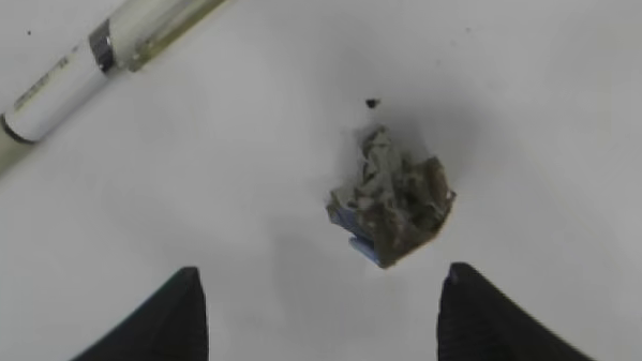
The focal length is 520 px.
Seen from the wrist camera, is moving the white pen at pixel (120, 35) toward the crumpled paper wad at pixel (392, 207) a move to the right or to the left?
right
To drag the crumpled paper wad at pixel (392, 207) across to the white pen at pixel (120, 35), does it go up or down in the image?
up
